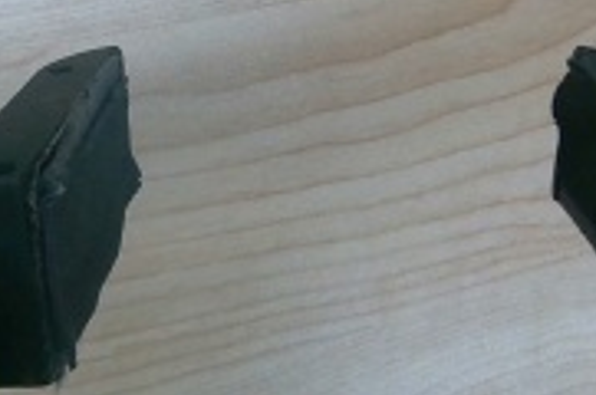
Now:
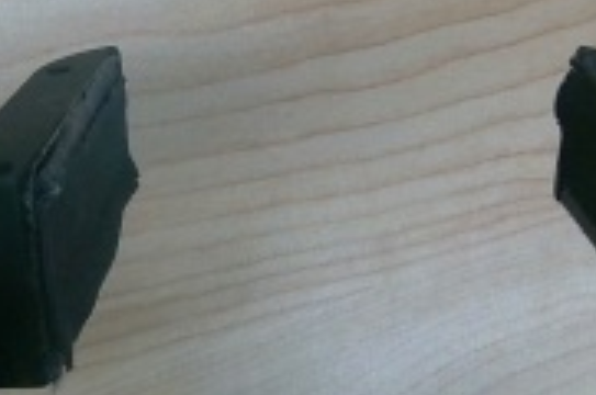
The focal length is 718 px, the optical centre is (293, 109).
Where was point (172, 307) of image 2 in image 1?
[185, 343]
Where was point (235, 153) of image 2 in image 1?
[244, 201]
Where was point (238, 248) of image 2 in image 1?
[246, 289]
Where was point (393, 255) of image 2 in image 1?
[391, 296]
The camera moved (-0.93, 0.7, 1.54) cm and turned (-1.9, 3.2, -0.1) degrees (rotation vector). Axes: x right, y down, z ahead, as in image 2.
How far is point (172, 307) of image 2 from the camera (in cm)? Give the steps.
Same point in image 1: (185, 343)
Lens distortion: small
With the camera's turn undone = (185, 343) rotated by (1.9, -3.2, 0.1) degrees = (145, 319)
Shift in x = 145 - 172 = -27 px
Pixels from centre = 145 - 293 = -148 px
Depth = (focal length * move right - pixels from centre * move ahead) / shift = (718 * (-0.93) - (-148) * 1.54) / (-27) = (-667.74 - (-227.92)) / (-27) = -439.82 / (-27) = 16.3 cm
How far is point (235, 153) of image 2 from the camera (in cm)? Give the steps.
Same point in image 1: (244, 201)
Lens distortion: small
With the camera's turn undone = (244, 201) rotated by (1.9, -3.2, 0.1) degrees = (204, 177)
Shift in x = 204 - 235 = -31 px
Pixels from centre = 204 - 293 = -89 px
Depth = (focal length * move right - pixels from centre * move ahead) / shift = (718 * (-0.93) - (-89) * 1.54) / (-31) = (-667.74 - (-137.06)) / (-31) = -530.68 / (-31) = 17.1 cm
